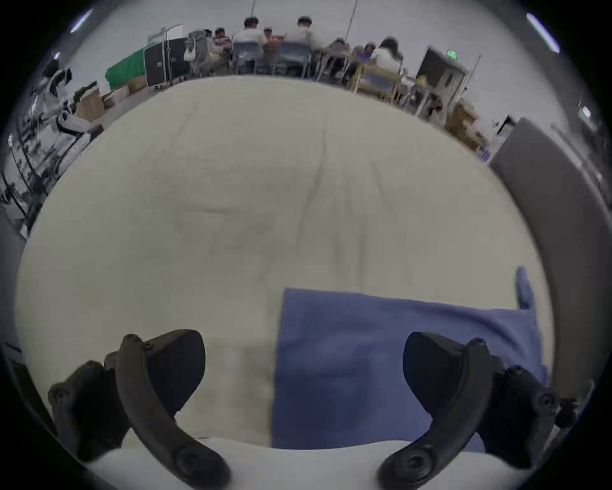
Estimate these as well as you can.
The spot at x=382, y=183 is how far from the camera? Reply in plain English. The spot at x=382, y=183 lies at roughly 27.8 cm from the camera.
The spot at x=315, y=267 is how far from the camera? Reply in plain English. The spot at x=315, y=267 lies at roughly 18.2 cm from the camera.
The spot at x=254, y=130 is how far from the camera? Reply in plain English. The spot at x=254, y=130 lies at roughly 30.4 cm from the camera.
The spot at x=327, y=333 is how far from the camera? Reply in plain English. The spot at x=327, y=333 lies at roughly 14.6 cm from the camera.
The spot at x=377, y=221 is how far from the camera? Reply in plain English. The spot at x=377, y=221 lies at roughly 23.1 cm from the camera.
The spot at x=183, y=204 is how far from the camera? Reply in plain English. The spot at x=183, y=204 lies at roughly 19.4 cm from the camera.
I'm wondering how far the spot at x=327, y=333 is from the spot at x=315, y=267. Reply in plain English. Measured in 3D, the distance from the spot at x=315, y=267 to the spot at x=327, y=333 is 6.6 cm.
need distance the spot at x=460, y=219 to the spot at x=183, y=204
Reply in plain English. The real-world distance between the spot at x=460, y=219 and the spot at x=183, y=204 is approximately 48.6 cm.
